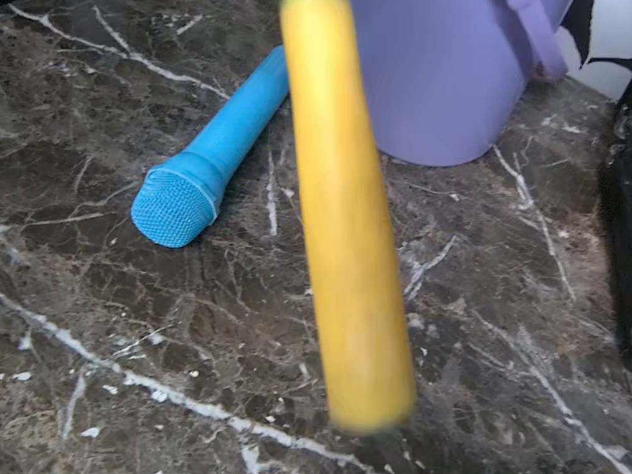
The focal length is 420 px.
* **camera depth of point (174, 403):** 26.8 cm
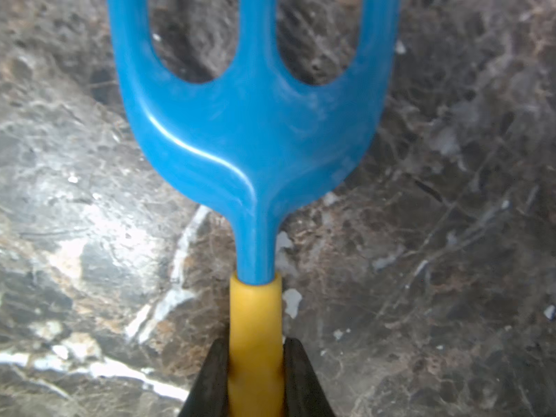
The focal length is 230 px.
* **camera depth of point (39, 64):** 6.6 cm
